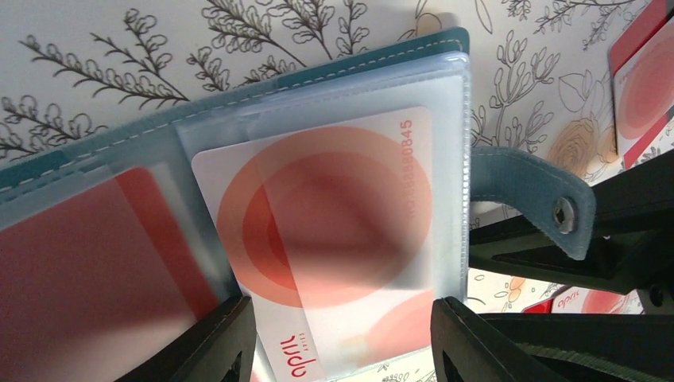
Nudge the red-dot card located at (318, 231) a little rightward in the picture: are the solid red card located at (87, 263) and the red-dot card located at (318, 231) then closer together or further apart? Further apart.
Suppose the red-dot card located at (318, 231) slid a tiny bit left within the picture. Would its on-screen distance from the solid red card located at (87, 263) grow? No.
